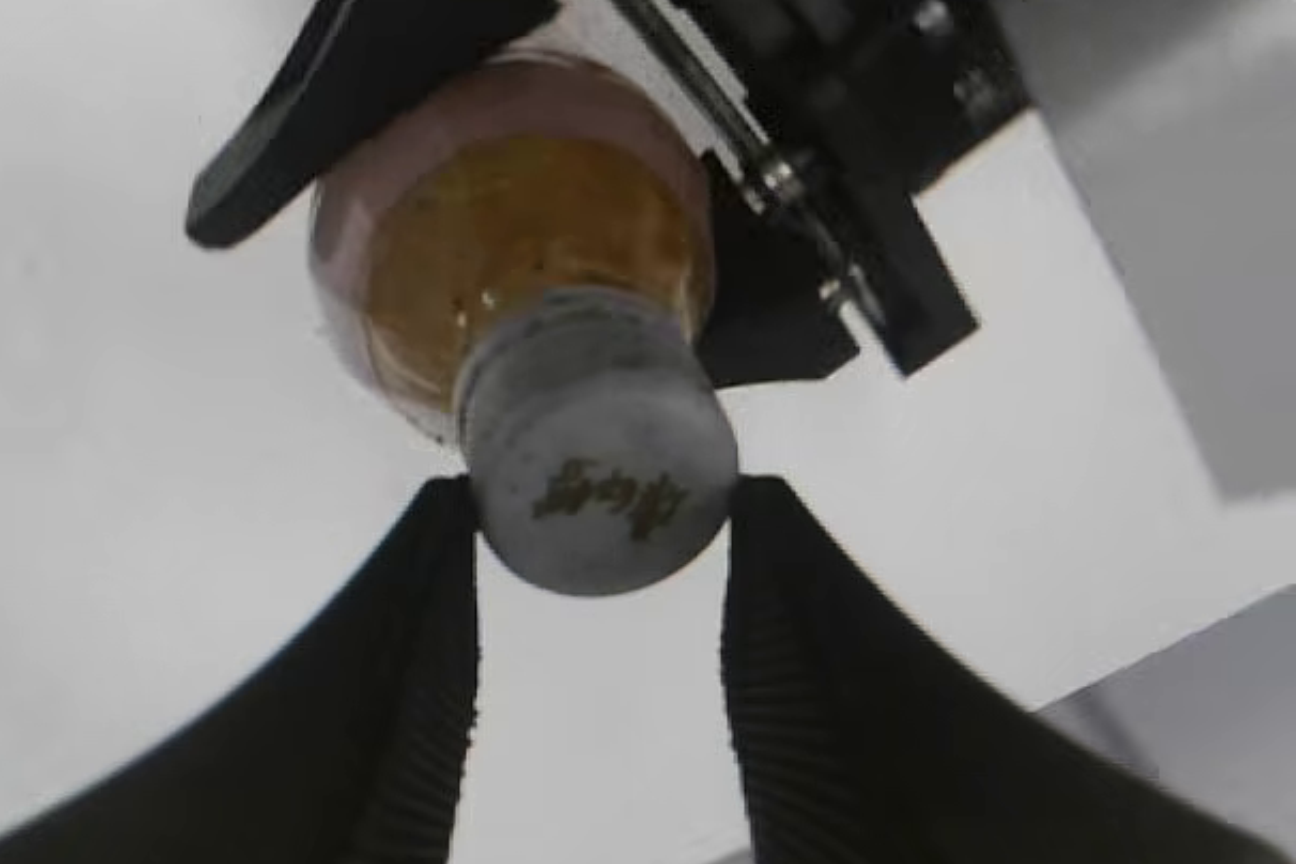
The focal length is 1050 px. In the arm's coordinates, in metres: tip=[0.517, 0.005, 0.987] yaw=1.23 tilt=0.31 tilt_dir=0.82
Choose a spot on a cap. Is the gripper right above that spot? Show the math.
Cap: pixel (602, 471)
Where the gripper would land: (606, 559)
Gap right in the picture ≈ -0.003 m
Gap up in the picture ≈ 0.017 m
Picture right, in the arm's axes = (cos(yaw), sin(yaw)) = (cos(1.23), sin(1.23)) = (0.334, 0.942)
Picture up, in the arm's axes = (-sin(yaw), cos(yaw)) = (-0.942, 0.334)
Move = gap right * picture right + gap up * picture up = -0.003 * (0.334, 0.942) + 0.017 * (-0.942, 0.334) = (-0.017, 0.003) m
Target = tip + move = (0.517, 0.005) + (-0.017, 0.003) = (0.500, 0.008) m
Distance to move = sqrt((-0.017)^2 + 0.003^2) = 0.017 m
Lined up (within 0.02 m)? 0.017 < 0.02, so yes
